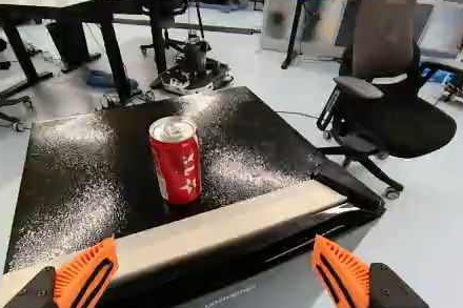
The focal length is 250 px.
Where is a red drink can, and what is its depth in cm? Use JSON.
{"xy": [175, 163], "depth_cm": 29.1}
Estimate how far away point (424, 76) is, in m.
1.320
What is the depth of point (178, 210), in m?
0.333
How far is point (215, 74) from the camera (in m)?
2.317
